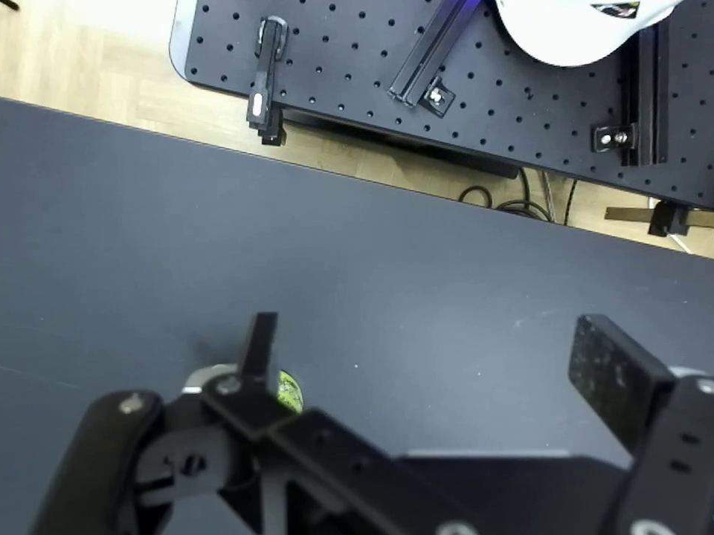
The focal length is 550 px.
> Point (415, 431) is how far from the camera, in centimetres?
Point (415, 431) is at a depth of 65.7 centimetres.
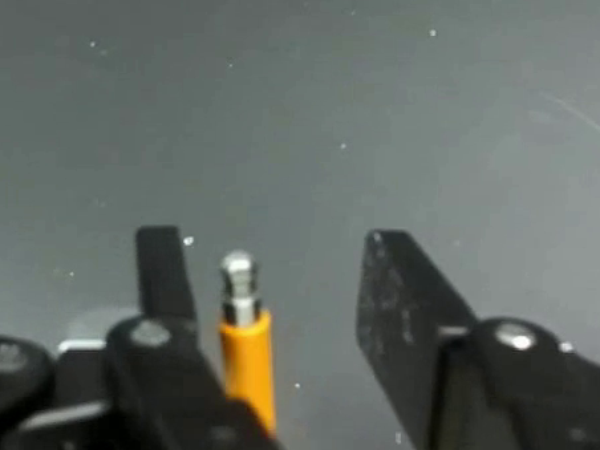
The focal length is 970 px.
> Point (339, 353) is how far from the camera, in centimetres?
Point (339, 353) is at a depth of 28.3 centimetres.
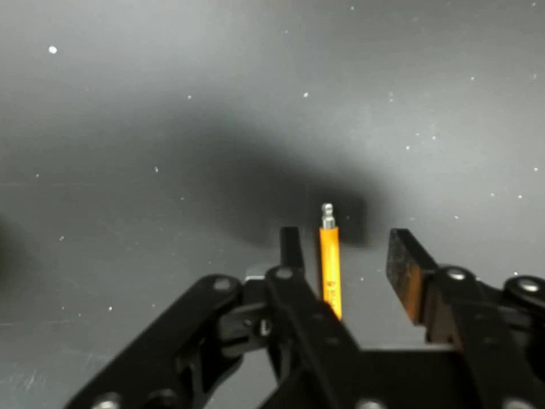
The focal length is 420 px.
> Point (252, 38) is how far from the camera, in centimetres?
Point (252, 38) is at a depth of 17.0 centimetres.
